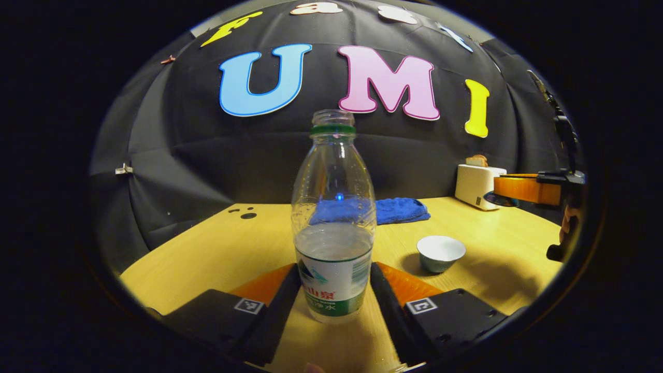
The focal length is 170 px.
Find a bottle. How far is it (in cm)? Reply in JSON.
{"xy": [334, 220], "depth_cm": 9.4}
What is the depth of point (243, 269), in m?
0.210
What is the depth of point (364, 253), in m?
0.099
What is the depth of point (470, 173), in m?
0.472
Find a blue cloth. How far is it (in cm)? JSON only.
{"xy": [397, 210], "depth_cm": 41.5}
